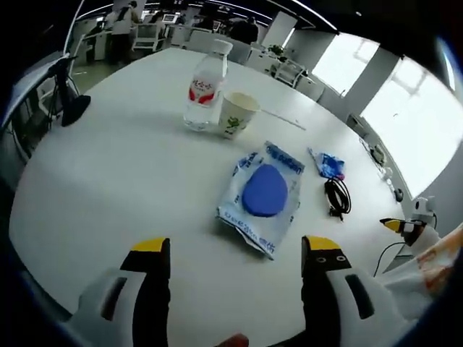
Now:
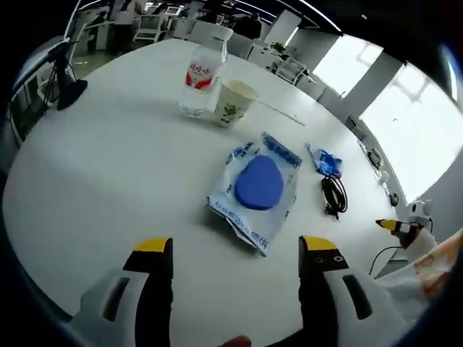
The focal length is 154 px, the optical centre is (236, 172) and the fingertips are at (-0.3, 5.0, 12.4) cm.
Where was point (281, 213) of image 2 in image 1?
[286, 219]
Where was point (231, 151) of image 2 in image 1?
[237, 162]
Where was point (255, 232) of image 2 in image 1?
[262, 238]
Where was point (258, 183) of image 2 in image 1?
[263, 192]
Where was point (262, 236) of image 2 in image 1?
[270, 241]
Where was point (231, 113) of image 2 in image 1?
[235, 125]
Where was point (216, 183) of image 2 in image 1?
[224, 195]
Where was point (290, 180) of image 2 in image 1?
[293, 186]
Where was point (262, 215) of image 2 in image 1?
[268, 221]
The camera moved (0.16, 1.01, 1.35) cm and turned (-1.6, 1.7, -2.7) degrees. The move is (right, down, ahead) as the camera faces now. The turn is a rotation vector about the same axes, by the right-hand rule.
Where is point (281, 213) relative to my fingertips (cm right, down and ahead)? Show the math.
Match in image 1: (286, 219)
Lens distortion: small
Without the rotation = (286, 219) rotated by (1.6, -1.7, 2.7) degrees = (278, 216)
Parallax in x = 278 - 281 = -3 px, too small to triangulate
Depth by eye ≈ 22.5 cm
Right of the camera ≈ 7.0 cm
Down from the camera ≈ 6.4 cm
From the fingertips = (right, down, depth) - fingertips = (7.0, 6.4, 22.5) - (-0.3, 5.0, 12.4) = (7.3, 1.4, 10.1) cm
Is that point where the fingertips would close? no
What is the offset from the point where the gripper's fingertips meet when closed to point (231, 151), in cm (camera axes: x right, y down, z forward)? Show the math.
Match in image 1: (237, 162)
Lens distortion: small
Without the rotation = (237, 162) rotated by (1.6, -1.7, 2.7) degrees = (233, 158)
Parallax in y = 158 - 151 = 7 px, too small to triangulate
Depth by eye ≈ 24.4 cm
Right of the camera = (x - centre x) * depth / focal length = (231 - 236) * 24.4 / 154 = -0.8 cm
Down from the camera = (y - centre y) * depth / focal length = (151 - 172) * 24.4 / 154 = -3.3 cm
From the fingertips = (right, down, depth) - fingertips = (-0.8, -3.3, 24.4) - (-0.3, 5.0, 12.4) = (-0.5, -8.3, 12.0) cm
Is that point where the fingertips would close? no
